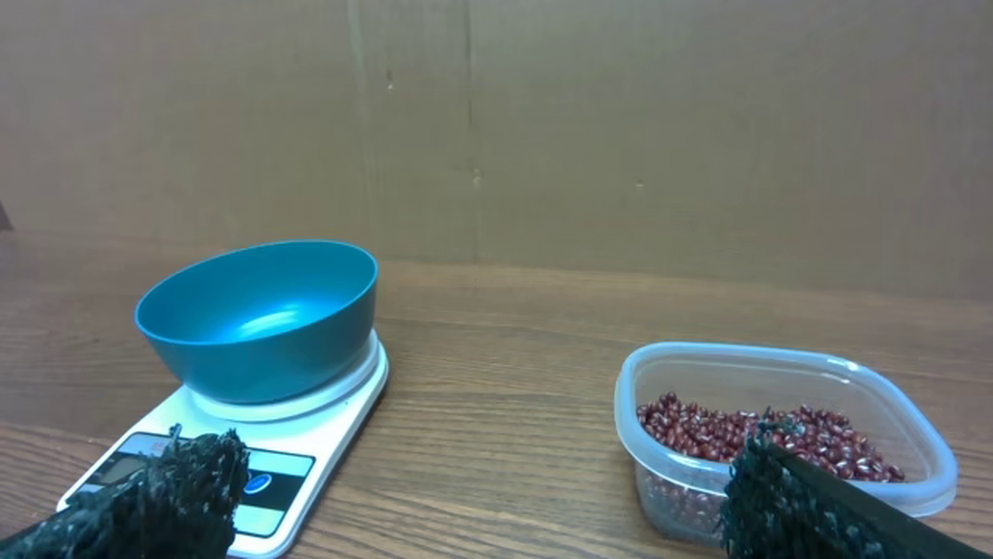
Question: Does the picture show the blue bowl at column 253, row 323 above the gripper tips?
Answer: yes

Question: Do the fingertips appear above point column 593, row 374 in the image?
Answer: no

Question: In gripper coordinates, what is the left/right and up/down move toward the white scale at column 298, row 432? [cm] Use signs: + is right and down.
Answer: (-13.3, 16.7)

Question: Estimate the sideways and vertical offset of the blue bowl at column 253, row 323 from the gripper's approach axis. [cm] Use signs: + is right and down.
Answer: (-20.8, 14.5)

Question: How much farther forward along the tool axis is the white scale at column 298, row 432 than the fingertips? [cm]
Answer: 19.4

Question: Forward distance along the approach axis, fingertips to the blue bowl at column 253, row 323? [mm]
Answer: 304

